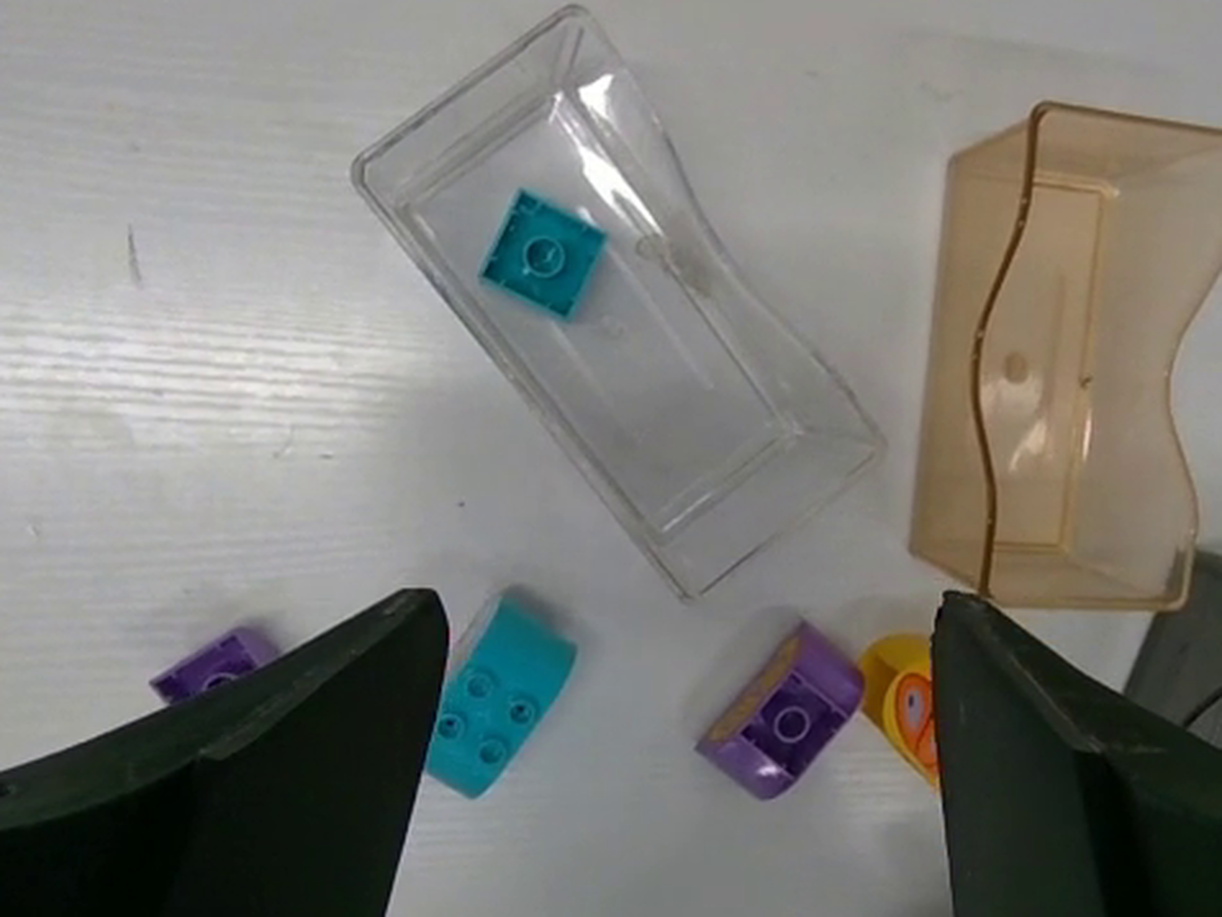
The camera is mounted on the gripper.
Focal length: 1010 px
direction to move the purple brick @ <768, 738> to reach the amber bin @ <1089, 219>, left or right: right
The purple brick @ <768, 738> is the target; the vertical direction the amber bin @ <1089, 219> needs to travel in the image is down.
